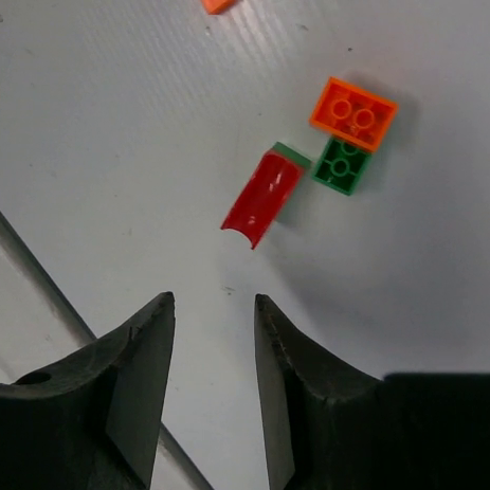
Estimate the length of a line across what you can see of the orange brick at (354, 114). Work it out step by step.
Real size ≈ 2.4 cm
Opposite edges: (319, 97), (386, 130)
Size in the image = √((386 − 319)² + (130 − 97)²) = 75 px
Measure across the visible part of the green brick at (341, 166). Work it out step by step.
Real size ≈ 1.5 cm
Opposite edges: (322, 156), (360, 176)
Size in the image = √((360 − 322)² + (176 − 156)²) = 43 px
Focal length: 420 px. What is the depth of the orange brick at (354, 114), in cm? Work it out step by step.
Distance from the camera = focal length × real size / size in the image = 420 × 2.4 / 75 = 13.4 cm
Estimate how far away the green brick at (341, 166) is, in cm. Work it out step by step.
Distance from the camera = focal length × real size / size in the image = 420 × 1.5 / 43 = 14.7 cm
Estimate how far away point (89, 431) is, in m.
0.064
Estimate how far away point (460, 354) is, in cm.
18.2
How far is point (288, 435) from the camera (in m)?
0.064
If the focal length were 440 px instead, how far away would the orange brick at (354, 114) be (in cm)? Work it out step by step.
Distance from the camera = focal length × real size / size in the image = 440 × 2.4 / 75 = 14.1 cm
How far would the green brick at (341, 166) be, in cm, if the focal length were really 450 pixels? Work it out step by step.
Distance from the camera = focal length × real size / size in the image = 450 × 1.5 / 43 = 15.7 cm
